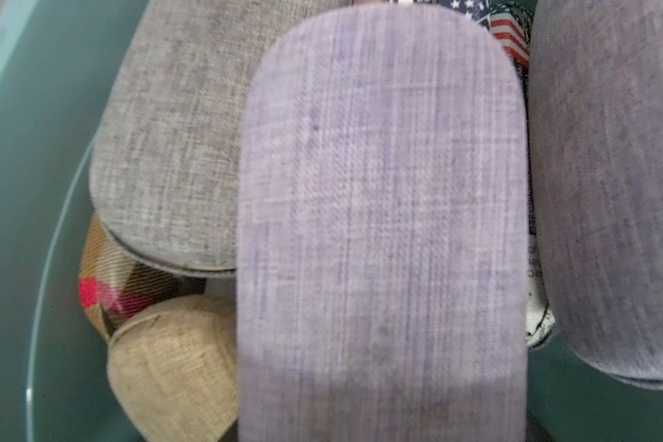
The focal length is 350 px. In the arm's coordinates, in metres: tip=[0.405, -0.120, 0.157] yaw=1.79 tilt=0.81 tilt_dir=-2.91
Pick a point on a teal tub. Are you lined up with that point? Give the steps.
Teal tub: at (14, 437)
Going straight down, the gripper lands at: (380, 417)
Offset right in the image ≈ -0.115 m
Offset up in the image ≈ -0.006 m
Image right, in the arm's axes = (cos(yaw), sin(yaw)) = (cos(1.79), sin(1.79)) = (-0.217, 0.976)
Image up, in the arm's axes = (-sin(yaw), cos(yaw)) = (-0.976, -0.217)
Move = offset right * image right + offset up * image up = -0.115 * (-0.217, 0.976) + (-0.006) * (-0.976, -0.217) = (0.031, -0.111) m
Goal = tip + move = (0.405, -0.120) + (0.031, -0.111) = (0.436, -0.231) m
Length of the move = sqrt(0.031^2 + (-0.111)^2) = 0.115 m
Lined up (within 0.02 m)? 0.115 >= 0.02, so no
